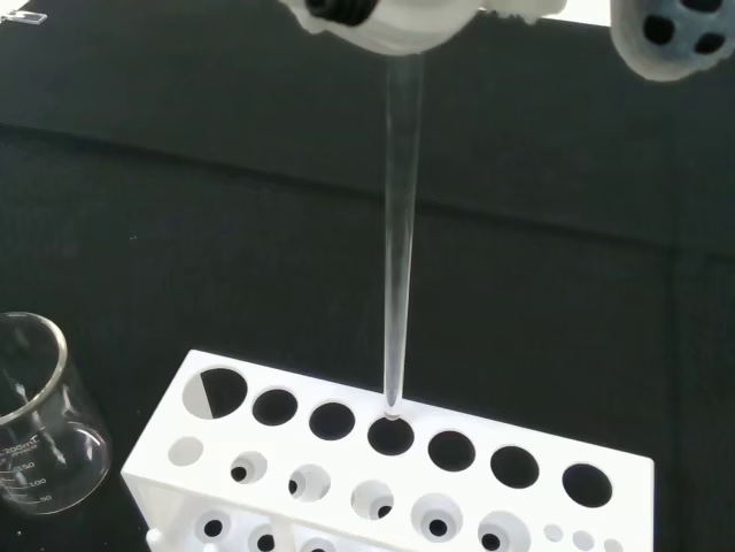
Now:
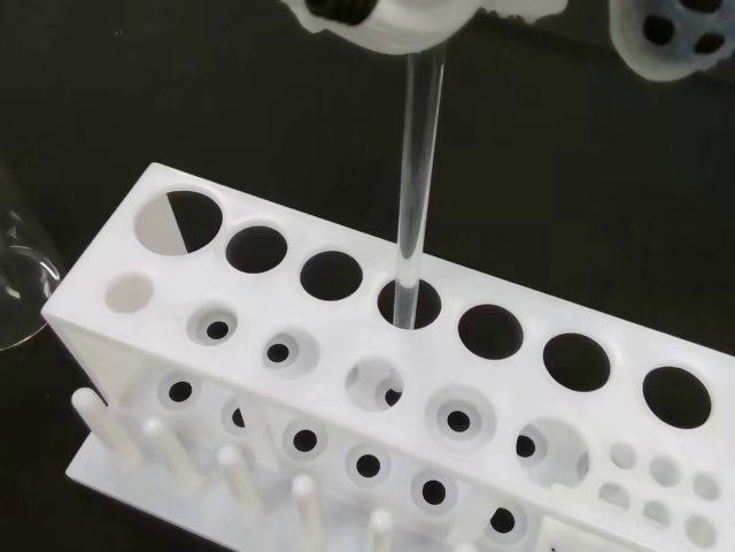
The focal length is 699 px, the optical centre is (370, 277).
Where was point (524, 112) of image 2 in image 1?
[461, 273]
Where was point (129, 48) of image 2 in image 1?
[143, 250]
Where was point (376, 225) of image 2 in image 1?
[356, 374]
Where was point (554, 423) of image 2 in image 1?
[503, 514]
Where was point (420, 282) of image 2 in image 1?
[399, 420]
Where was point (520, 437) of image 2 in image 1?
[487, 534]
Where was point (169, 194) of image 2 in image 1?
[203, 373]
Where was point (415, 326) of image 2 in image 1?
[397, 451]
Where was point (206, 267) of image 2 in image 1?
[239, 424]
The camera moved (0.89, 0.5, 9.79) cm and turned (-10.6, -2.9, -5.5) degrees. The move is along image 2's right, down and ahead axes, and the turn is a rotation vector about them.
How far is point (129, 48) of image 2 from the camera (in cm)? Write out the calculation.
In image 1: (143, 250)
Lens distortion: small
Without the rotation = (143, 250) rotated by (10.6, 2.9, 5.5) degrees = (186, 99)
Shift in x = 186 - 129 = 57 px
Pixels from centre = 186 - 370 = -184 px
Depth = (focal length * move right - pixels from centre * move ahead) / shift = (699 * 0.89 - (-184) * 9.79) / 57 = (622.11 - (-1801.36)) / 57 = 2423.47 / 57 = 42.5 cm
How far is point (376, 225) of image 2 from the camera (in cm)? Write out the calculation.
In image 1: (356, 374)
Lens distortion: small
Without the rotation = (356, 374) rotated by (10.6, 2.9, 5.5) degrees = (388, 244)
Shift in y = 244 - 225 = 19 px
Pixels from centre = 244 - 277 = -33 px
Depth = (focal length * move down - pixels from centre * move ahead) / shift = (699 * 0.5 - (-33) * 9.79) / 19 = (349.5 - (-323.07)) / 19 = 672.57 / 19 = 35.4 cm
